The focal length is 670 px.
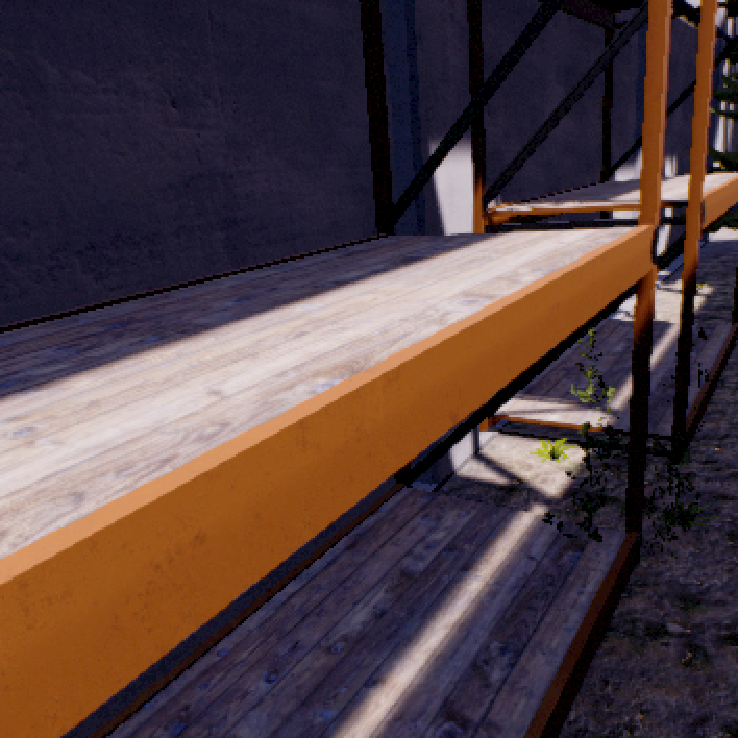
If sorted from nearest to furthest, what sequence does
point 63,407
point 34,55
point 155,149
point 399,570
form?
point 63,407, point 34,55, point 155,149, point 399,570

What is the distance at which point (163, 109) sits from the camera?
3308mm

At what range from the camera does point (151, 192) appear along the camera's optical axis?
328 cm

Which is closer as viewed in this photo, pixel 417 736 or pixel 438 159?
pixel 417 736

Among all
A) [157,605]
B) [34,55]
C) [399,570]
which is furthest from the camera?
[399,570]

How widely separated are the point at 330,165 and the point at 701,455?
4227mm

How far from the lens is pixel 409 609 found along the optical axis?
3926 mm

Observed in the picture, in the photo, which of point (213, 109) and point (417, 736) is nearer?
point (417, 736)

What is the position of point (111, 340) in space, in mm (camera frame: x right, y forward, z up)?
(-882, 2239, 92)

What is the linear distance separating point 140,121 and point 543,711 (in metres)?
3.38

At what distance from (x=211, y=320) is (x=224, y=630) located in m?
2.22

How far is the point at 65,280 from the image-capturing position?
2.92 meters

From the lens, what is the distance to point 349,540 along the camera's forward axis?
4.72 meters

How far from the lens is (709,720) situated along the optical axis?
3.29 m

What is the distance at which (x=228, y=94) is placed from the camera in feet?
12.0

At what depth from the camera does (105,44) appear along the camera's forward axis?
301 cm

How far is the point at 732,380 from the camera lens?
315 inches

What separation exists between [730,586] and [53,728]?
4452 mm

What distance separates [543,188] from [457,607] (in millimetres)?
5622

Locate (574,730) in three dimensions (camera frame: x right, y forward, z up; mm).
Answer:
(1006, 3273, -1791)

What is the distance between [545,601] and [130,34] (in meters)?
3.71

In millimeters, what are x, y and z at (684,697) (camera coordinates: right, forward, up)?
(1613, 3441, -1693)

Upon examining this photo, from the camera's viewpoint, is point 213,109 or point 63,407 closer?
point 63,407
